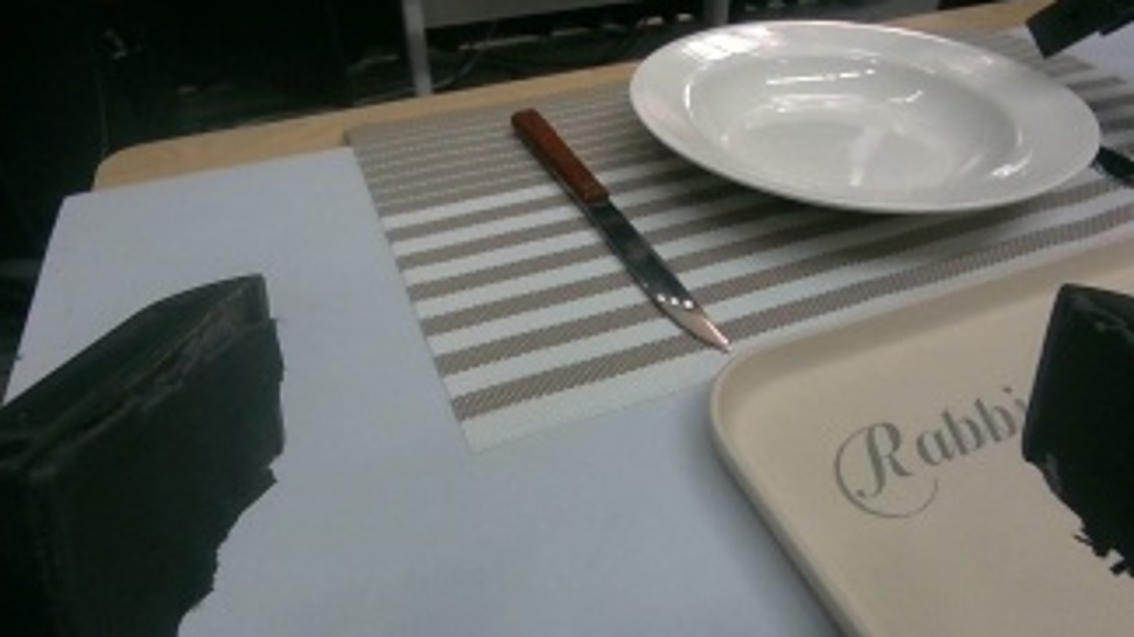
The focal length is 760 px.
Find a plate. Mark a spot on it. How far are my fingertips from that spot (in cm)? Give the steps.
Where the fingertips would meet: at (646, 331), depth ≈ 11.4 cm
Plate: at (845, 113), depth ≈ 41.5 cm
Forward = object depth − fingertip depth = 41.5 − 11.4 = 30.1 cm
Right of the fingertips ≈ 13.5 cm
Down from the fingertips ≈ -9.9 cm
Straight-line distance = √(forward² + right² + down²) = √(30.1² + 13.5² + (-9.9)²) = 34.4 cm
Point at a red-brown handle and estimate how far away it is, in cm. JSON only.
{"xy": [533, 127], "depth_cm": 40.2}
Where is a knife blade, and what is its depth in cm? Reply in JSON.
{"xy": [649, 271], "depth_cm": 30.9}
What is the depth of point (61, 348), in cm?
28.3
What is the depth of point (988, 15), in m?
0.632
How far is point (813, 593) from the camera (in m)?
0.199
